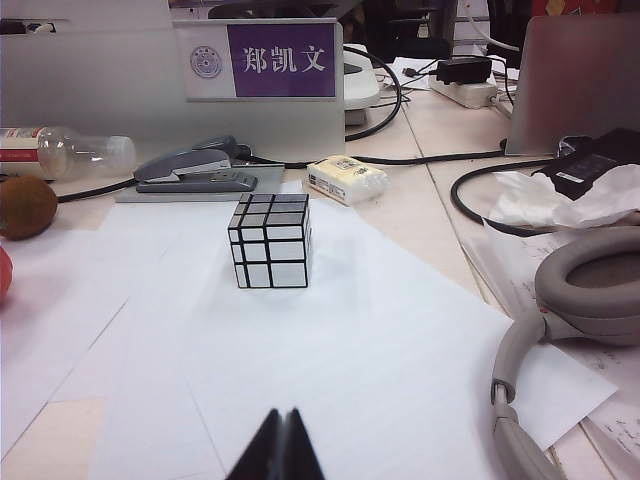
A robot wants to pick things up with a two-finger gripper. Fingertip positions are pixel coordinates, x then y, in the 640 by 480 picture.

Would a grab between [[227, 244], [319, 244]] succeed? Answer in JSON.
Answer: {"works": true}

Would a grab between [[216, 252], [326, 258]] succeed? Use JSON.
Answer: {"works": true}

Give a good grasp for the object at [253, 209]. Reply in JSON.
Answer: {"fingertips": [[227, 241], [322, 239]]}

